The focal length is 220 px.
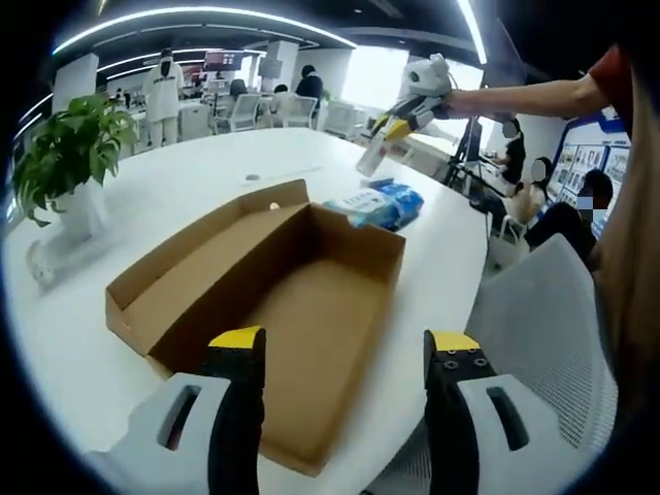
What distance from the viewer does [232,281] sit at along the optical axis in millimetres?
207

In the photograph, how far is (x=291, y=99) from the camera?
2493 millimetres

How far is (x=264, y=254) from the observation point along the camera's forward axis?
0.830 ft

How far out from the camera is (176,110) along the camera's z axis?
1688mm

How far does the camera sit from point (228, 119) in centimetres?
224.7

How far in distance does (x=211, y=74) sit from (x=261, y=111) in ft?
3.939

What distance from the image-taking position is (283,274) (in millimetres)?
313

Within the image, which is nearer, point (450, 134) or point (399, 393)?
point (399, 393)

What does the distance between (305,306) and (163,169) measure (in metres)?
0.651

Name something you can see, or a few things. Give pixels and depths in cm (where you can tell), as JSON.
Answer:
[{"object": "potted plant", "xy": [64, 155]}, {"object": "grey mesh chair", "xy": [541, 329]}, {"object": "blue-and-white soft pack", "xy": [373, 203], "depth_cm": 41.3}, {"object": "white tabletop", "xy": [186, 186], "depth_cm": 45.4}, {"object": "bottle", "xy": [373, 155], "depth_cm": 34.1}, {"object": "shoe box", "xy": [270, 309], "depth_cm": 26.3}]

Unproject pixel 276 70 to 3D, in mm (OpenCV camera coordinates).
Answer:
(-1082, -2917, 2845)

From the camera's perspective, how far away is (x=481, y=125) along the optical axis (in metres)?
0.913

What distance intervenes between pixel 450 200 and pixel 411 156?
5.827 feet

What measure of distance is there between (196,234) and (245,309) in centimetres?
15.2

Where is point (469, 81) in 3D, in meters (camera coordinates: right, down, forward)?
(2.918, -3.511, 3.272)

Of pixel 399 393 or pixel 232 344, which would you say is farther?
pixel 399 393

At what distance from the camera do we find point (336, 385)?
0.666 feet

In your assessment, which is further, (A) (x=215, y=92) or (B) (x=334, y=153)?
(A) (x=215, y=92)
